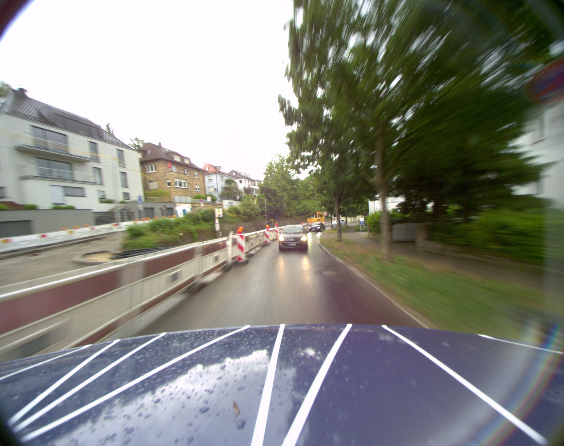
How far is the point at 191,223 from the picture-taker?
64.9 ft

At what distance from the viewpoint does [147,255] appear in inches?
515

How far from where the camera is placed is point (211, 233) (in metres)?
22.2

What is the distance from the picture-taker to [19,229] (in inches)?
651

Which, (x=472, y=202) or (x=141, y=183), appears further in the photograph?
(x=141, y=183)

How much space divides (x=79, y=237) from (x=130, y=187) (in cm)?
1275

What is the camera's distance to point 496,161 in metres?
6.98

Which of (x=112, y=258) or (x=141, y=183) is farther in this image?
(x=141, y=183)

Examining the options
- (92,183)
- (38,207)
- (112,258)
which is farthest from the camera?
(92,183)

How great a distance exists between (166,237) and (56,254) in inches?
292

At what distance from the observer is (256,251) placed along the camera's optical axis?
11468 millimetres

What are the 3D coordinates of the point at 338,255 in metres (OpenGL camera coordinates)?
(2.60, -1.41, -9.31)

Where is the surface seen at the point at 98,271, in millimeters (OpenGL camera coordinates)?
(-9438, -2378, -10126)

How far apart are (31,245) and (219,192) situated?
38751 millimetres

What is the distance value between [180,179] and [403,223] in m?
38.0

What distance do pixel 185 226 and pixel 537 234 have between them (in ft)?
67.0

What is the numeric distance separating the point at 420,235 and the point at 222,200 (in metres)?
45.5

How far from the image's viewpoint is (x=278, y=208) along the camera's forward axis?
40.2 meters

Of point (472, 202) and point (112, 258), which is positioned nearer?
point (472, 202)

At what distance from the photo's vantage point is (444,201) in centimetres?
784

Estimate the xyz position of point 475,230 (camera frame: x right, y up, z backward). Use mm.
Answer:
(6632, -190, -6823)

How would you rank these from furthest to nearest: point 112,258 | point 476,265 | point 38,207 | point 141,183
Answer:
point 141,183
point 38,207
point 112,258
point 476,265

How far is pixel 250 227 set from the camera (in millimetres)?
32049
